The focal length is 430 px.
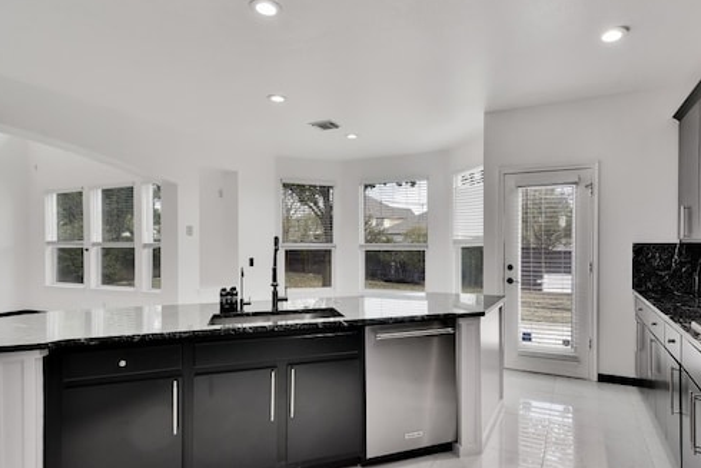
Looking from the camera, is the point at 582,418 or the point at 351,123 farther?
the point at 351,123

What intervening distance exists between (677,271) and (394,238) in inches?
148

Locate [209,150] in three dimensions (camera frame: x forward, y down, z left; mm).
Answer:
(6047, -1094, 1858)

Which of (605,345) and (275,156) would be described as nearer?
(605,345)

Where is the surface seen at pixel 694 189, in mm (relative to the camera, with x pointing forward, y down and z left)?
(3126, -349, -2692)

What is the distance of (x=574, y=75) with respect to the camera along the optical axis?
3466 mm

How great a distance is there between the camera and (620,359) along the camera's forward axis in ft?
12.3

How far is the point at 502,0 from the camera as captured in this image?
2.50m

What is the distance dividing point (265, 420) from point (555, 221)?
3292 mm

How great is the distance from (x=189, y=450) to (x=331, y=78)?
9.68 ft

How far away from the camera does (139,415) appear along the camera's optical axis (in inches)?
83.3

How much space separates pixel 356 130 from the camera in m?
5.32

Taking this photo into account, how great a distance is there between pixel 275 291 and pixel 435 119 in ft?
9.33

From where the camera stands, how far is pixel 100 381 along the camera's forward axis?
2070 mm

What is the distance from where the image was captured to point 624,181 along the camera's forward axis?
12.5 ft

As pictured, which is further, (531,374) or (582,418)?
(531,374)

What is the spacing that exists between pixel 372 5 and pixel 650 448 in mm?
3256

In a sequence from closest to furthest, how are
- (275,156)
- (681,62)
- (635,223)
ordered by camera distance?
(681,62), (635,223), (275,156)

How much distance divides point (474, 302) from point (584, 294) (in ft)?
5.59

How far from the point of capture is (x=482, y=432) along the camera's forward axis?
2652mm

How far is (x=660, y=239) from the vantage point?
3649 millimetres

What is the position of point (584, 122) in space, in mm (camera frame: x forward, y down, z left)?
(4009, -1076, -2267)

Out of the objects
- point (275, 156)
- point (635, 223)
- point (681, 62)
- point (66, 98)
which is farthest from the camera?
point (275, 156)
